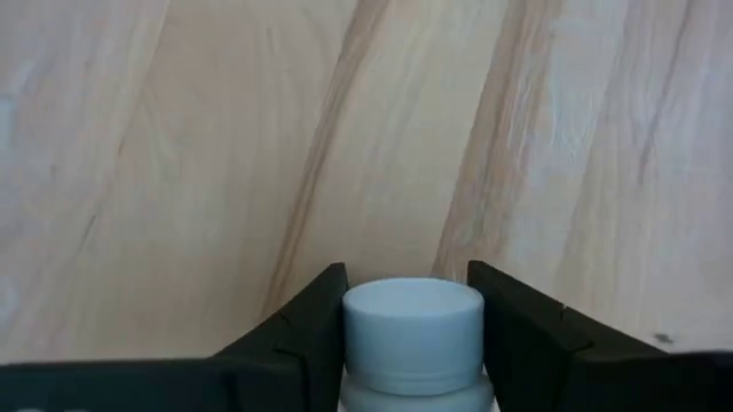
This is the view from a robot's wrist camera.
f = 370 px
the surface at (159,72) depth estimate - 3.6 in
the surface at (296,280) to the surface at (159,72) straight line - 2.5 in
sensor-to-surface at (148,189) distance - 3.6 in
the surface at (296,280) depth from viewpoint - 4.0 in
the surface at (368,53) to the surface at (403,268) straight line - 2.4 in
